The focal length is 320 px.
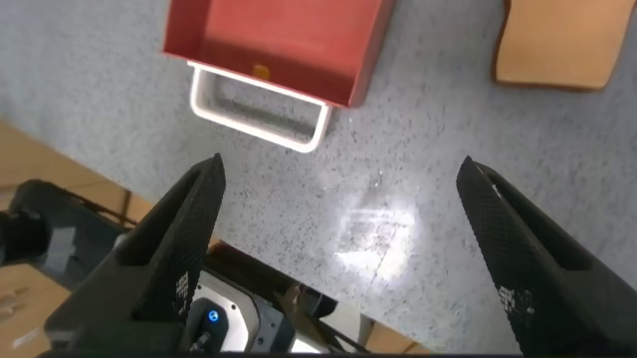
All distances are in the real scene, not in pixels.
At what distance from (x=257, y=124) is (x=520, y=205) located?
1.005 feet

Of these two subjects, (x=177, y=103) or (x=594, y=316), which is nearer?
(x=594, y=316)

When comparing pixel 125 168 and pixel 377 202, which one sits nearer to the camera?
pixel 377 202

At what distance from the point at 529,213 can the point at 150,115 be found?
1.399 ft

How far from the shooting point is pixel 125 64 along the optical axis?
0.406 metres

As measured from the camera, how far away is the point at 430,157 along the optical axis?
12.40 inches

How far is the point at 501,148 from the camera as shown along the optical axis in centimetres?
29.4

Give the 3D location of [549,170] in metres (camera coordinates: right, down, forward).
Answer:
(0.208, -0.011, 0.285)

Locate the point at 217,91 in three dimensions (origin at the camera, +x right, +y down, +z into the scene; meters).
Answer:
(-0.114, -0.105, 0.373)

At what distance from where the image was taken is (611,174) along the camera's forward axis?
27.2 cm

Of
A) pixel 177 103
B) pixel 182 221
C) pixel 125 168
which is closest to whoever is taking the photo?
pixel 182 221

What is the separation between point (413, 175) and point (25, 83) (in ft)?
1.830

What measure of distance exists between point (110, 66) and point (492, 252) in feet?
1.574

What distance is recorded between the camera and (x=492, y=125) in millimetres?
293

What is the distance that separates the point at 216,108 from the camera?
377 millimetres

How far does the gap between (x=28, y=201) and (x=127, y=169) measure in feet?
0.752

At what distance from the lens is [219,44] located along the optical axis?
1.176ft

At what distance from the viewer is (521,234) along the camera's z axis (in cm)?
8.6

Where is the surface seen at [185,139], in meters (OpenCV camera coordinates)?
(-0.161, -0.053, 0.398)

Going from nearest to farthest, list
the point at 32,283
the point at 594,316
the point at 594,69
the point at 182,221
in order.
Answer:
1. the point at 594,316
2. the point at 182,221
3. the point at 594,69
4. the point at 32,283

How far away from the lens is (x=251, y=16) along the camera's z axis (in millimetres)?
344

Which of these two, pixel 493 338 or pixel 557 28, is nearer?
pixel 557 28

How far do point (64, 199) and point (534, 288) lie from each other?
631mm
